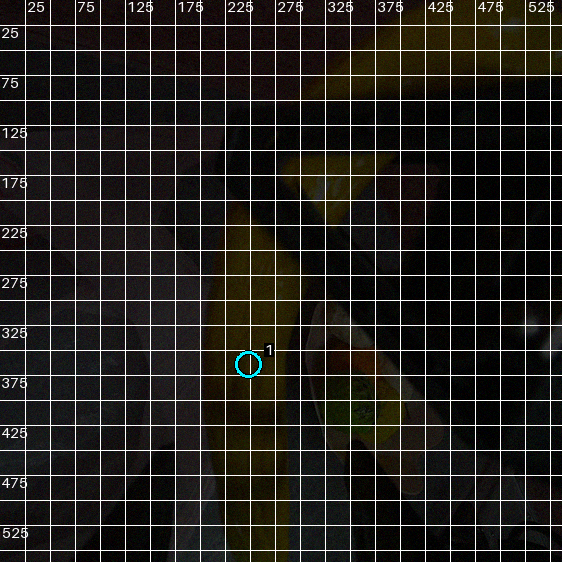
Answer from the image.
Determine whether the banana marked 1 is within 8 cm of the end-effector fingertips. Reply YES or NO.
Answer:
YES.
